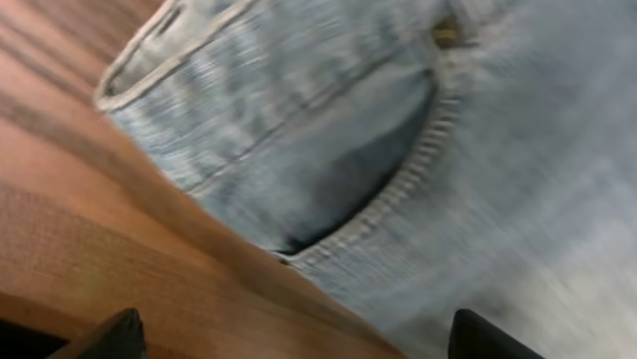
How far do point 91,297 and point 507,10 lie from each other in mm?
212

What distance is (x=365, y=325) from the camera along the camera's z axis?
0.229 meters

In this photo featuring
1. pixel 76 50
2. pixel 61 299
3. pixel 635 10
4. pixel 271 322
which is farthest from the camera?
pixel 271 322

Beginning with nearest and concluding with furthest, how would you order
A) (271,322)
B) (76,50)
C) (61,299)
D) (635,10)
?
(76,50) → (635,10) → (61,299) → (271,322)

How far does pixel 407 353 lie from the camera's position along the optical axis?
237 millimetres

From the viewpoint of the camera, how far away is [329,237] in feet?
0.573

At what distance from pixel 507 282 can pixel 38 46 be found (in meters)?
0.233

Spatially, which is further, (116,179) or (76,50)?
(116,179)

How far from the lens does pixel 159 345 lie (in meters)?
0.216

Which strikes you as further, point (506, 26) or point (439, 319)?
point (439, 319)

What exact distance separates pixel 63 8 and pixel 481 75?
0.457 feet

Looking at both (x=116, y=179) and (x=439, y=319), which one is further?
(x=439, y=319)

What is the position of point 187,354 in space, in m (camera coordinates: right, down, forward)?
(-0.074, 0.099, 0.223)

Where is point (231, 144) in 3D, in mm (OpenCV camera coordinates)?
(-31, -12, 143)

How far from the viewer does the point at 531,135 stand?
0.170m

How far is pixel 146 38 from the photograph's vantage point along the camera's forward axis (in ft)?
0.409

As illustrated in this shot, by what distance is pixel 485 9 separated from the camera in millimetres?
136

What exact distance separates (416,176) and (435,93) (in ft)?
0.117

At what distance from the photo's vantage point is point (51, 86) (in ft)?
0.431

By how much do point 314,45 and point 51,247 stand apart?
0.140 metres

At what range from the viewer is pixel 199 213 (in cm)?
17.0

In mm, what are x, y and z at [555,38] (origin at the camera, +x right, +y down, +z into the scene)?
(84, -50, 148)

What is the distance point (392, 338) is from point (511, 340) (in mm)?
162
